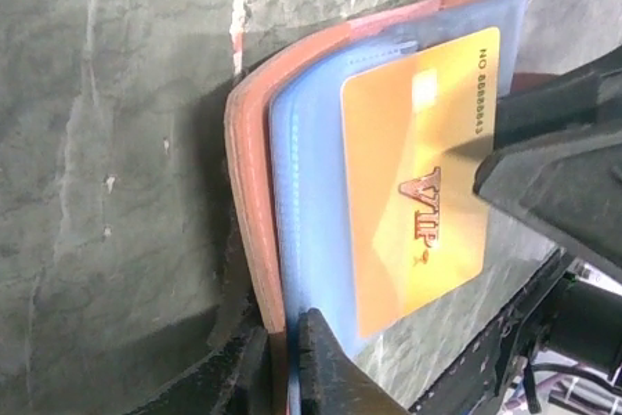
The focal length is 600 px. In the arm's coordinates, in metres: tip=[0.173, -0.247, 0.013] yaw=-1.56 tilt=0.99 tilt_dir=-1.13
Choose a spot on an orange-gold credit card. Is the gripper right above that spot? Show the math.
Orange-gold credit card: at (420, 101)
Going straight down, the gripper lands at: (254, 302)
Offset right in the image ≈ 0.052 m
Offset up in the image ≈ 0.043 m
Image right, in the arm's axes = (cos(yaw), sin(yaw)) = (cos(-1.56), sin(-1.56)) = (0.011, -1.000)
Image up, in the arm's axes = (-sin(yaw), cos(yaw)) = (1.000, 0.011)
Move = offset right · image right + offset up · image up = 0.052 · (0.011, -1.000) + 0.043 · (1.000, 0.011) = (0.044, -0.052) m
Target = tip + move = (0.173, -0.247) + (0.044, -0.052) = (0.217, -0.299) m
Length of the move = √(0.044² + (-0.052)²) = 0.068 m
Lined up (within 0.02 m)? 0.068 ≥ 0.02, so no
